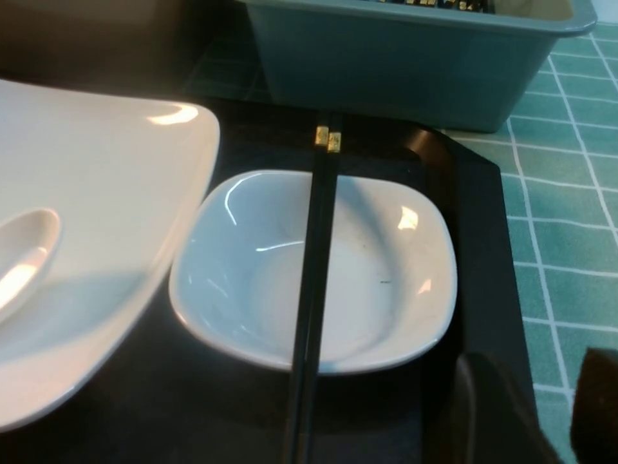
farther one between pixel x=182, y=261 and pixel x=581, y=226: pixel x=581, y=226
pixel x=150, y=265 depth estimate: 278 mm
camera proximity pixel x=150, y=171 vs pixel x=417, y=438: pixel x=417, y=438
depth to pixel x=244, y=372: 252 mm
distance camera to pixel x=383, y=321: 271 mm
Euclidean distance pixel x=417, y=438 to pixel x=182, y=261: 123 mm
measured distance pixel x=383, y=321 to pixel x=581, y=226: 150 mm
